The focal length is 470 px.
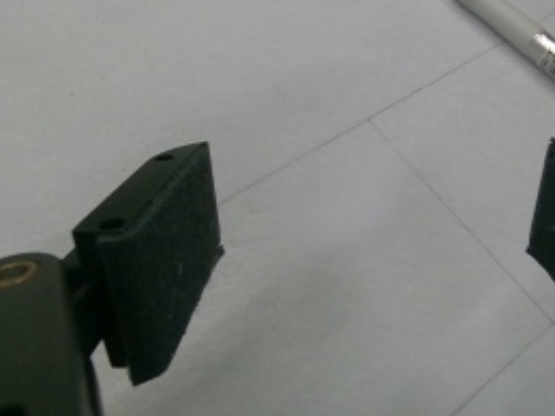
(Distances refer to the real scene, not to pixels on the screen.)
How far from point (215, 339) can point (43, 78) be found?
4.60 inches

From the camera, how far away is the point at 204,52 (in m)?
0.185

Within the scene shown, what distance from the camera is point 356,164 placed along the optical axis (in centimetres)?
15.9

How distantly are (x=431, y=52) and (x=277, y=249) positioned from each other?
10.4 centimetres

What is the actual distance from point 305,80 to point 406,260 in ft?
0.260

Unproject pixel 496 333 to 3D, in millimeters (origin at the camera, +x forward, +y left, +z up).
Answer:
(130, -65, -38)

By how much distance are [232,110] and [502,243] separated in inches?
4.12

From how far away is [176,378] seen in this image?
5.13 inches

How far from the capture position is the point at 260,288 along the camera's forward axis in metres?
0.141

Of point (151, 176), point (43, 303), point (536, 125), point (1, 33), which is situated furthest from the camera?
point (1, 33)

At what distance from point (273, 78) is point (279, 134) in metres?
0.026

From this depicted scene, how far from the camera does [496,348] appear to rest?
0.420 ft

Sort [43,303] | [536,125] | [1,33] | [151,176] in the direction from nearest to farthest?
[43,303] < [151,176] < [536,125] < [1,33]

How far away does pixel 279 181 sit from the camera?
6.21 inches

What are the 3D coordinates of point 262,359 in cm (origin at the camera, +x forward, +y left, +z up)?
(13.1, 0.4, -4.2)

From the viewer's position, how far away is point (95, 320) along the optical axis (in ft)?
0.265

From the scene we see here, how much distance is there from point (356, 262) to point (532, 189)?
68 millimetres

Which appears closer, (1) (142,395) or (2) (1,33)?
(1) (142,395)

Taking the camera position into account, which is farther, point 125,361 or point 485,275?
point 485,275

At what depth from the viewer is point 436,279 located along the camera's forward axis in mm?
139

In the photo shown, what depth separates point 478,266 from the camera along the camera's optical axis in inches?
5.50

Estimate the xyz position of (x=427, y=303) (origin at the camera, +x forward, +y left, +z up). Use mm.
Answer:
(136, -46, -29)

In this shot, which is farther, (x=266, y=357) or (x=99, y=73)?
(x=99, y=73)
